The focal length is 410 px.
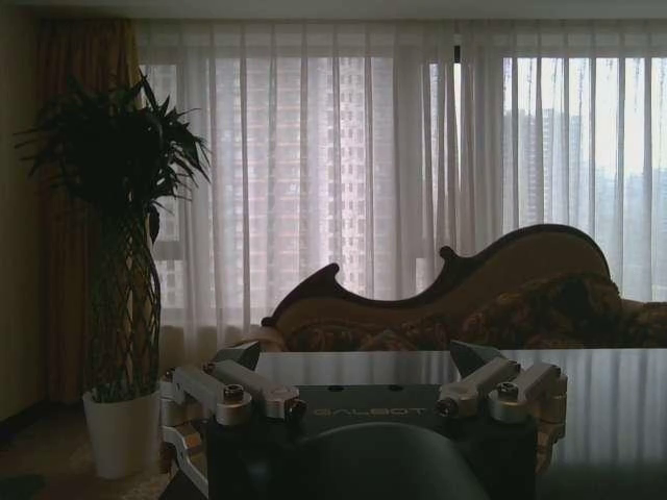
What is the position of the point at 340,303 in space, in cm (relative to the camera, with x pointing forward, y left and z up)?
(192.6, -2.6, -22.4)

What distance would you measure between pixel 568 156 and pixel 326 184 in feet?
5.016

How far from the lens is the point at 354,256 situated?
2.534 m

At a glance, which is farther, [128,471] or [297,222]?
[297,222]

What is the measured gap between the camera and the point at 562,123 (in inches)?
100.59

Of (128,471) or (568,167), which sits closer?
(128,471)

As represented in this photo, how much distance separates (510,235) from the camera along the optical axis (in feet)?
6.366

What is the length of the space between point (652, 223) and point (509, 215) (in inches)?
36.00

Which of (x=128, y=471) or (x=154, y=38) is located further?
(x=154, y=38)

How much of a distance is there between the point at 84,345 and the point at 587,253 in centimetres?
271.2

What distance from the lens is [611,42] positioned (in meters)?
2.544

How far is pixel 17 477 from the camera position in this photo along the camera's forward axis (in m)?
1.760

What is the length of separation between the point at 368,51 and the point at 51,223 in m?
2.117

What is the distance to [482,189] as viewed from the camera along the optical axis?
2.563 m

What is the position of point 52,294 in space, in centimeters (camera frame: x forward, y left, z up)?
(232.0, 160.5, -21.9)

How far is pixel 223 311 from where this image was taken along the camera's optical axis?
99.33 inches

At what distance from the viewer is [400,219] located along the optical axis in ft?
8.311

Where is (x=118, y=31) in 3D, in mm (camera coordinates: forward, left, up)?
(2329, 1237, 1283)

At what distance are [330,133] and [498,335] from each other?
1.527 m

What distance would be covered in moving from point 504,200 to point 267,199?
148.0 centimetres

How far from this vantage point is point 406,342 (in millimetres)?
1673
